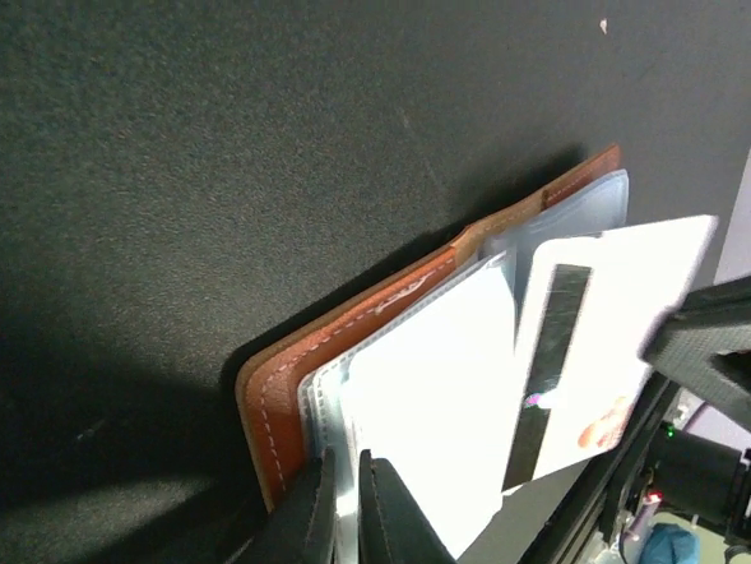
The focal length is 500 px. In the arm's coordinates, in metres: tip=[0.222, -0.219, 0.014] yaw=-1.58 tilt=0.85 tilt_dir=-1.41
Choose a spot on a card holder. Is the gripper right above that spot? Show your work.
Card holder: pixel (270, 408)
Spot straight below the gripper: (347, 482)
Error right in the picture ≈ -0.014 m
Error up in the picture ≈ 0.021 m
Picture right, in the arm's axes = (cos(yaw), sin(yaw)) = (cos(-1.58), sin(-1.58)) = (-0.009, -1.000)
Picture up, in the arm's axes = (-sin(yaw), cos(yaw)) = (1.000, -0.009)
Move = error right × picture right + error up × picture up = -0.014 × (-0.009, -1.000) + 0.021 × (1.000, -0.009) = (0.021, 0.014) m
Target = tip + move = (0.222, -0.219) + (0.021, 0.014) = (0.243, -0.205) m
Length of the move = √(0.021² + 0.014²) = 0.025 m
Lined up (within 0.02 m)? 0.025 ≥ 0.02, so no
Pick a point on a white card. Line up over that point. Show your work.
White card: pixel (432, 383)
Spot straight below the gripper: (347, 482)
Error right in the picture ≈ 0.025 m
Error up in the picture ≈ 0.013 m
Picture right, in the arm's axes = (cos(yaw), sin(yaw)) = (cos(-1.58), sin(-1.58)) = (-0.009, -1.000)
Picture up, in the arm's axes = (-sin(yaw), cos(yaw)) = (1.000, -0.009)
Move = error right × picture right + error up × picture up = 0.025 × (-0.009, -1.000) + 0.013 × (1.000, -0.009) = (0.013, -0.025) m
Target = tip + move = (0.222, -0.219) + (0.013, -0.025) = (0.235, -0.244) m
Length of the move = √(0.013² + (-0.025)²) = 0.028 m
Lined up to begin with (within 0.02 m)? 0.028 ≥ 0.02, so no
